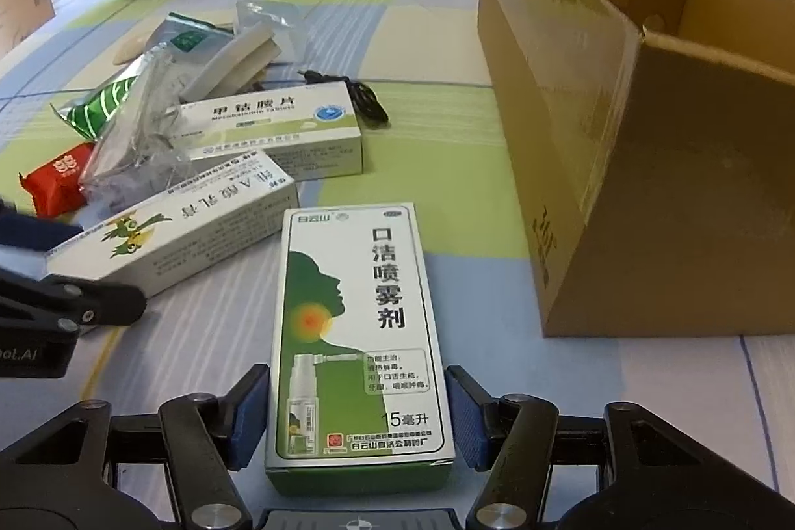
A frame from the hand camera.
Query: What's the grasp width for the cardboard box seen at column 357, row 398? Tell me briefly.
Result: 4.8 cm, roughly.
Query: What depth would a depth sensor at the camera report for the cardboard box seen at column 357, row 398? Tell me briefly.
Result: That's 12.8 cm.
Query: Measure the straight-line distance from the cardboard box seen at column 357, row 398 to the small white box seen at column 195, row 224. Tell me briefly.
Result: About 11.7 cm.
